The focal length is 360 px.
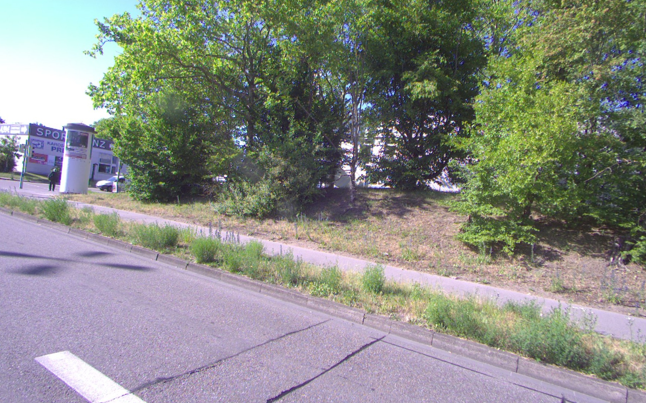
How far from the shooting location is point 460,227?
1089cm

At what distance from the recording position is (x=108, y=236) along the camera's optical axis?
9.33 meters

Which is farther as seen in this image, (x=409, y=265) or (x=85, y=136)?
(x=85, y=136)

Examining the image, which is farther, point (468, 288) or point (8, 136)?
point (8, 136)

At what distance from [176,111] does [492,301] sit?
1532cm

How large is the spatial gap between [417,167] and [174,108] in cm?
1187

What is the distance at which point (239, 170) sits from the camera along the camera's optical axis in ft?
58.5

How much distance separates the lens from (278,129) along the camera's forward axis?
52.0 ft

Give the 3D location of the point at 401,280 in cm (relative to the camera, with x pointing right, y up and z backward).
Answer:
(168, -163, -755)

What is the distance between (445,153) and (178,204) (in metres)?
11.9

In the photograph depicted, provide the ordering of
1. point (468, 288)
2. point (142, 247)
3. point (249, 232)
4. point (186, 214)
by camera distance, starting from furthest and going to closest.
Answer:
point (186, 214) → point (249, 232) → point (142, 247) → point (468, 288)

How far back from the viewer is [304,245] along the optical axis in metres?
11.1

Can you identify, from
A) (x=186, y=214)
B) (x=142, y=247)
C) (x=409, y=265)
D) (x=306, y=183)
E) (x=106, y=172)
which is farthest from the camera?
(x=106, y=172)

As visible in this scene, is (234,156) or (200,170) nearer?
(234,156)

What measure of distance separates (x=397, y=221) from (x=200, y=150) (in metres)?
10.2

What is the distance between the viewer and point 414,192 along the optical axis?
1496 centimetres

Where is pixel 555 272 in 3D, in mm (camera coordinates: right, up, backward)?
(5663, -1678, -8614)

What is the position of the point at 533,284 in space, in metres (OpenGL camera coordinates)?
(4.82, -1.83, -8.08)

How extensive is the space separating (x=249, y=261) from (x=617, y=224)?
861 cm

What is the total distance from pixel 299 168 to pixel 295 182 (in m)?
0.95

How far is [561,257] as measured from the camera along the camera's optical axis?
919cm

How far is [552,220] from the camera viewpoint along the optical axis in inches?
434

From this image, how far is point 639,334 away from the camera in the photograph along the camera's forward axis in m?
5.50
